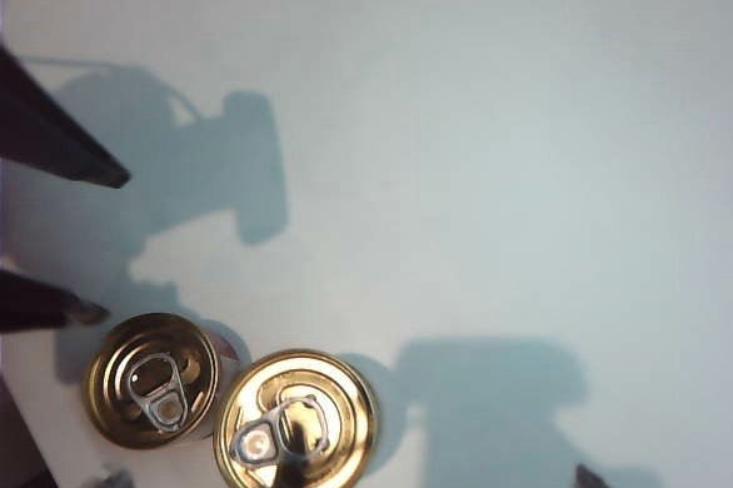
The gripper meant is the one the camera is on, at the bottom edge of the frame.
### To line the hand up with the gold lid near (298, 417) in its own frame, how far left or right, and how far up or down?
left 2.9 cm; down 6.7 cm

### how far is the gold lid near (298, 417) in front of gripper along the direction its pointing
7.1 cm

